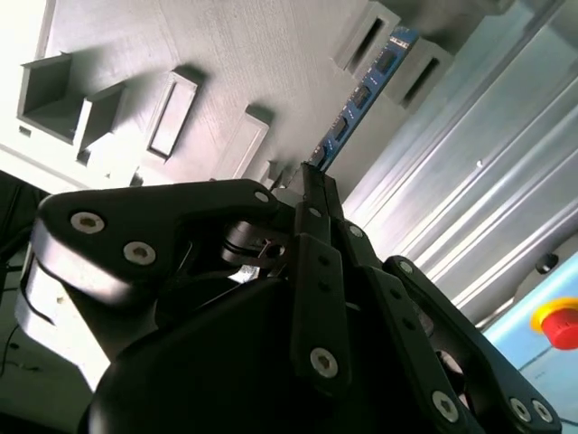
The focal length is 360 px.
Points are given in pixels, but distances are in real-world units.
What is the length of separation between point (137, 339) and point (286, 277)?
3.9 centimetres

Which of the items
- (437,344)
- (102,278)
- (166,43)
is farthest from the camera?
(166,43)

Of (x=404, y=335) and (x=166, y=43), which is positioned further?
(x=166, y=43)

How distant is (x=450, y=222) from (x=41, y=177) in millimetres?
304

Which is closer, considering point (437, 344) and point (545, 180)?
point (437, 344)

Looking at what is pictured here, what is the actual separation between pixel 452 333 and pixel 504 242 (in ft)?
0.681

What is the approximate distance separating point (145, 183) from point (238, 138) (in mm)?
86

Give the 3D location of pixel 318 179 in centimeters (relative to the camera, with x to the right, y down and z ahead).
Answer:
(1.3, -1.5, 15.7)

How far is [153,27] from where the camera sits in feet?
0.653

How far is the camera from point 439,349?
0.349 ft

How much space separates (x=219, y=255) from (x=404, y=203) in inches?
7.21

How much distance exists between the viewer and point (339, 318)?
0.261ft

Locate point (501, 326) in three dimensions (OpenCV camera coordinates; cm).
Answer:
(16.1, 8.5, 26.7)

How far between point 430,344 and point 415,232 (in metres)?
0.200

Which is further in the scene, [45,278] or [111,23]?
[111,23]

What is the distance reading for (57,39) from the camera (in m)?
0.206

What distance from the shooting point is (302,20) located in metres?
0.196

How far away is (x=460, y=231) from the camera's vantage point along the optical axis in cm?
27.1

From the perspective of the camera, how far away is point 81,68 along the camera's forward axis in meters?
0.214

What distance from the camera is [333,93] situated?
21.6 cm

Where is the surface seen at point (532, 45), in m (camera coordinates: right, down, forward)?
(0.141, -0.097, 0.203)

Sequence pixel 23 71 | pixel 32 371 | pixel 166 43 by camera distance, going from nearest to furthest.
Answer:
1. pixel 23 71
2. pixel 166 43
3. pixel 32 371

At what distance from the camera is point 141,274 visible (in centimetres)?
7.0
